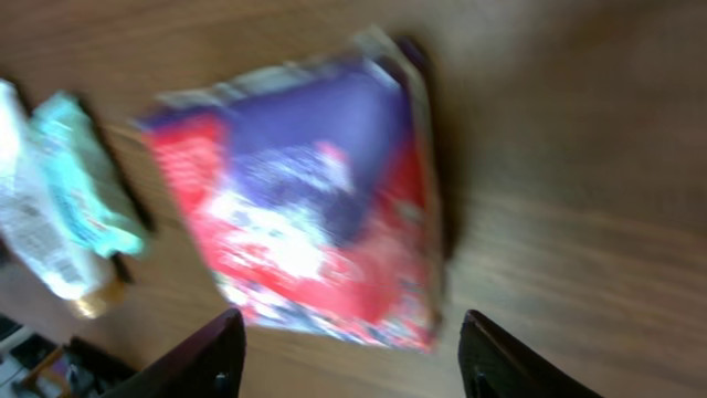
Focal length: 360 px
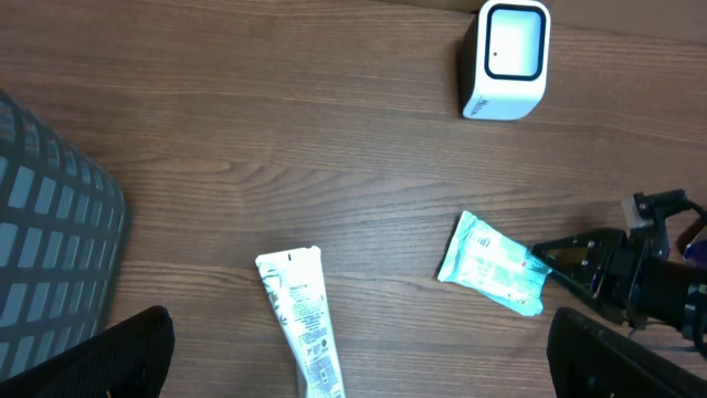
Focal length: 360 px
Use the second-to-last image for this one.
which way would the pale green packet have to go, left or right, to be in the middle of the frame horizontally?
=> right
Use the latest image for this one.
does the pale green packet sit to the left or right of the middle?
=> right
